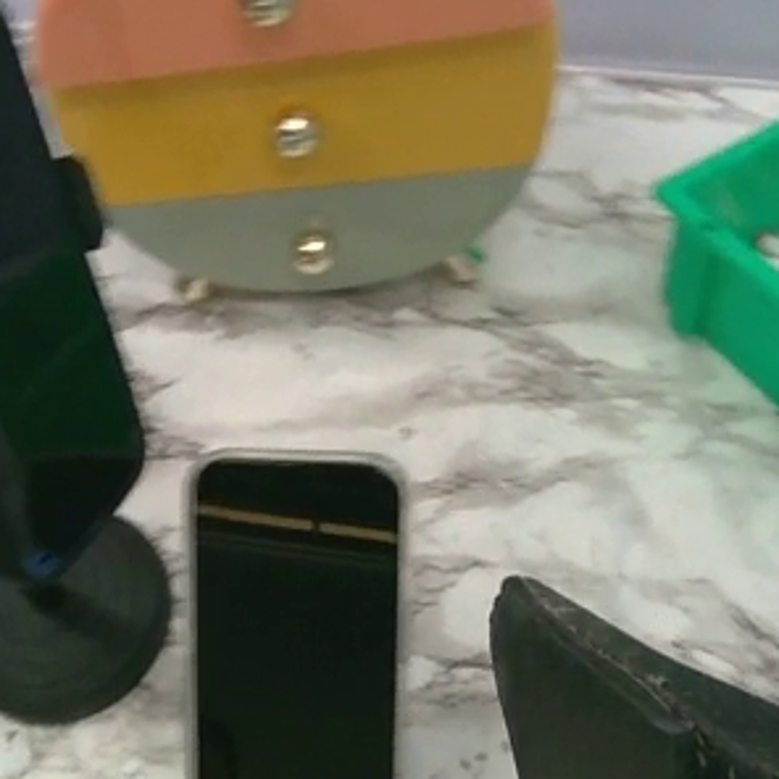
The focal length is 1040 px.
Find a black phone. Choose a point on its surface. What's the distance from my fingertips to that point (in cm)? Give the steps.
Where the fingertips would meet: at (196, 603), depth: about 14.9 cm
Black phone: at (296, 532), depth: about 33.7 cm
Ahead = object depth - fingertip depth = 33.7 - 14.9 = 18.8 cm
Right of the fingertips: about 2.5 cm
Down from the fingertips: about 0.2 cm
Straight-line distance = sqrt(ahead^2 + right^2 + down^2) = sqrt(18.8^2 + 2.5^2 + 0.2^2) = 19.0 cm
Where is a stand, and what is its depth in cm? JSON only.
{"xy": [61, 651], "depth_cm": 48.1}
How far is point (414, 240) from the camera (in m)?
0.53
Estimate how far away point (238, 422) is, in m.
0.55
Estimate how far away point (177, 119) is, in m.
0.47
